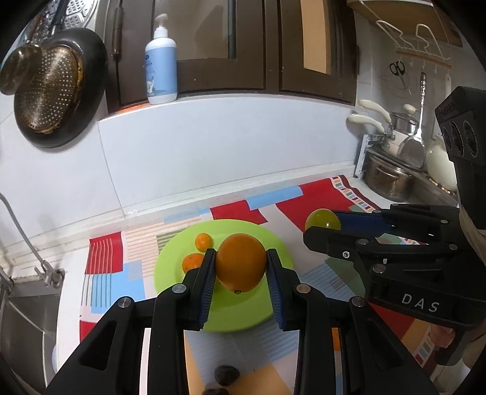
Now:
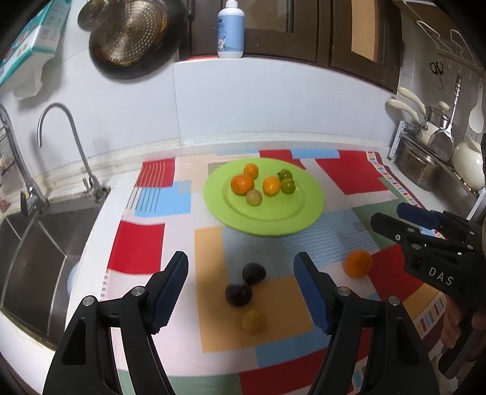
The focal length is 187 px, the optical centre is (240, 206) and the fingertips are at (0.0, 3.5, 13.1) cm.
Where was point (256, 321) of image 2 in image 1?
out of view
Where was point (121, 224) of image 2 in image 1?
[81, 325]
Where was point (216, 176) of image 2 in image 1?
[166, 256]
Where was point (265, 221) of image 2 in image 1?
[228, 310]
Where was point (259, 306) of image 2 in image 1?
out of view
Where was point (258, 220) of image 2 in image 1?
[220, 309]
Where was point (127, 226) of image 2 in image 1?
[87, 327]
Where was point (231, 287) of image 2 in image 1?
[207, 391]
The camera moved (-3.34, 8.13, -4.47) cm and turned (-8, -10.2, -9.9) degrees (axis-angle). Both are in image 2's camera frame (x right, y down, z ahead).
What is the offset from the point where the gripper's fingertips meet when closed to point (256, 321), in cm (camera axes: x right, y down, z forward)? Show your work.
Same point in image 1: out of view, so can't triangulate
Depth by eye: about 16.5 cm
Right of the camera: about 1.6 cm
Down from the camera: about 11.8 cm
From the fingertips = (right, down, depth) - fingertips = (1.6, 11.8, 16.5) - (0.0, 3.5, 13.1) = (1.6, 8.3, 3.4) cm
Is that point where the fingertips would close? no
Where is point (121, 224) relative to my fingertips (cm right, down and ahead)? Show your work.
Same point in image 1: (81, 325)
Lens distortion: too large to triangulate
Depth by eye: about 26.5 cm
Right of the camera: about -19.9 cm
Down from the camera: about 3.1 cm
From the fingertips = (right, down, depth) - fingertips = (-19.9, 3.1, 26.5) - (0.0, 3.5, 13.1) = (-19.9, -0.4, 13.4) cm
Is that point where the fingertips would close? no
